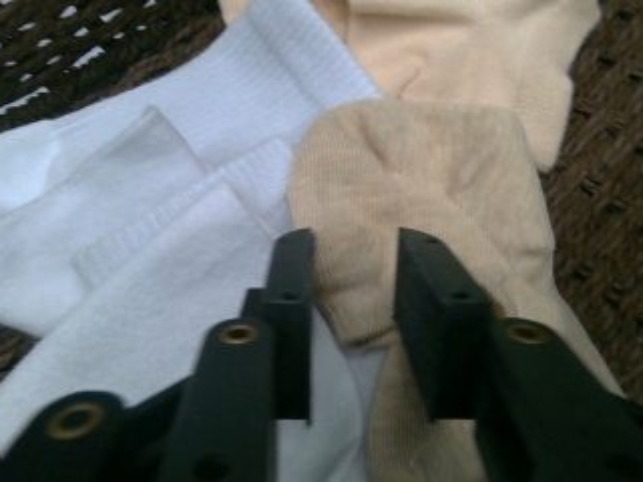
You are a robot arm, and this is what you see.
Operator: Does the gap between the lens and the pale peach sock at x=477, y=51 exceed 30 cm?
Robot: No.
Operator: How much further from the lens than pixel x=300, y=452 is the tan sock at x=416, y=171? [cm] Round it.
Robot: Approximately 4 cm.
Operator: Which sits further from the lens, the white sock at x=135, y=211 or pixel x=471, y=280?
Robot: The white sock at x=135, y=211.
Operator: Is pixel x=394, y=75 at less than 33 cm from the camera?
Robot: Yes.
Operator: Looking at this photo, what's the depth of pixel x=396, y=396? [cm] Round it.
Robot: Approximately 9 cm.
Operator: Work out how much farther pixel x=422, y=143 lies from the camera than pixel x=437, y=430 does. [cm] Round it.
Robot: Approximately 4 cm.
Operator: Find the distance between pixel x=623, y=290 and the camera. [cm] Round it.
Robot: Approximately 13 cm.
